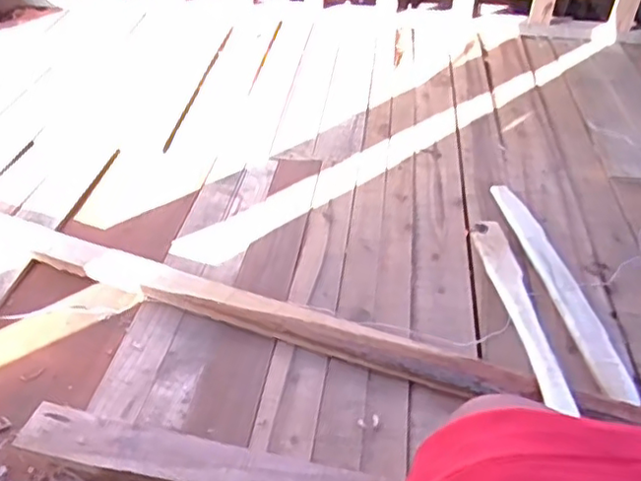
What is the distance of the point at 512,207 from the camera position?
1.052 meters

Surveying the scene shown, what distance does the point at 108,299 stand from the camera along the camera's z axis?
2.977 ft

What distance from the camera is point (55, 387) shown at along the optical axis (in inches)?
31.18

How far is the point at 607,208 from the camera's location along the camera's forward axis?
3.483 ft

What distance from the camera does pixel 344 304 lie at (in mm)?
882

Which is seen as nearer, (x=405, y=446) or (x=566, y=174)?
(x=405, y=446)

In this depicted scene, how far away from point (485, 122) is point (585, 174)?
0.914 feet

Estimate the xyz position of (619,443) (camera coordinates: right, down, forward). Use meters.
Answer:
(0.226, 0.153, 0.479)

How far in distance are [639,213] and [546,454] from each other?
0.719m

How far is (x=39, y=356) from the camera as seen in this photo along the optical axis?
2.733ft

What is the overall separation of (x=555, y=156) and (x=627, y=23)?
71.1 cm

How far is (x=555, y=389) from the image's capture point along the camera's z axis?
0.708 metres

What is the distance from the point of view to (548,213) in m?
1.062

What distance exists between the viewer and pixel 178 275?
899mm

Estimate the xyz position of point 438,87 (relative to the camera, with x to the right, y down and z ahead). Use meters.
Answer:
(0.274, -0.354, 1.473)

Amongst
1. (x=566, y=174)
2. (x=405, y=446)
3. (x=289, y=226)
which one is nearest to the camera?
(x=405, y=446)

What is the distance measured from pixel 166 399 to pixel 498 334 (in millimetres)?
424

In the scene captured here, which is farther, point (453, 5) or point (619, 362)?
point (453, 5)

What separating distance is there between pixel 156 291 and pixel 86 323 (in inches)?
4.15

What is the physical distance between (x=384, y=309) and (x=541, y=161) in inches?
21.49

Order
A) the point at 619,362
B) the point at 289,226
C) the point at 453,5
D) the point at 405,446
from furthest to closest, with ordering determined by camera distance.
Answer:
the point at 453,5 > the point at 289,226 > the point at 619,362 > the point at 405,446

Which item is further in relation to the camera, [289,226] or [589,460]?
[289,226]

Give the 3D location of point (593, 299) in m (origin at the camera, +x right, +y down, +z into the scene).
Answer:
(0.386, 0.083, 0.897)
